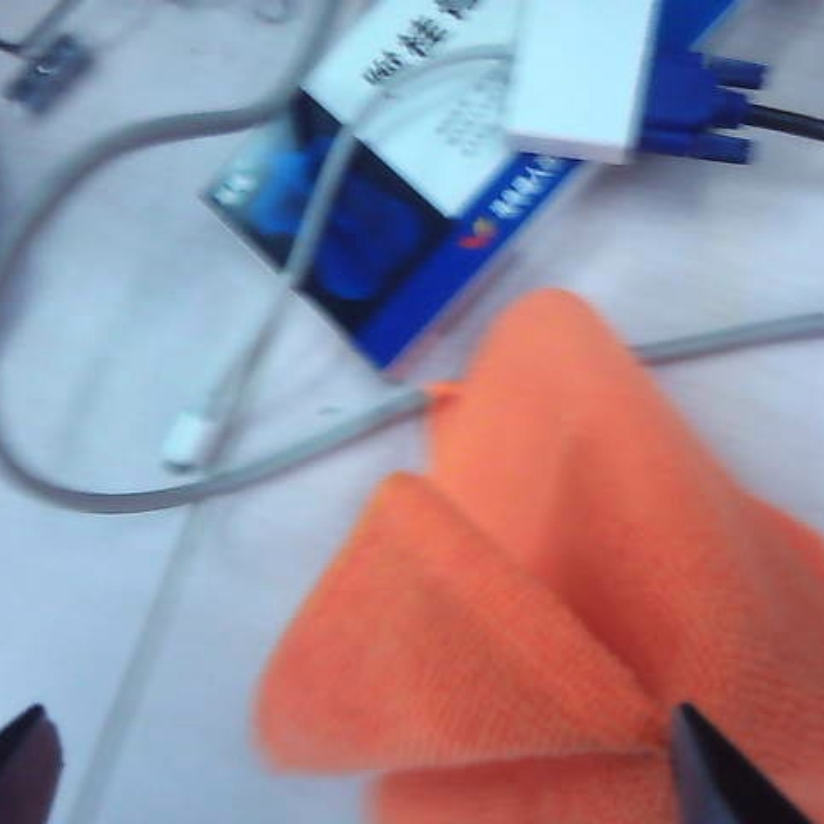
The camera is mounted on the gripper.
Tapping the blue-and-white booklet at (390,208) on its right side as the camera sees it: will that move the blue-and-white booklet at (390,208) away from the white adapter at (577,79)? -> Yes
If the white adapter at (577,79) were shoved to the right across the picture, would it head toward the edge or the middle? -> The edge
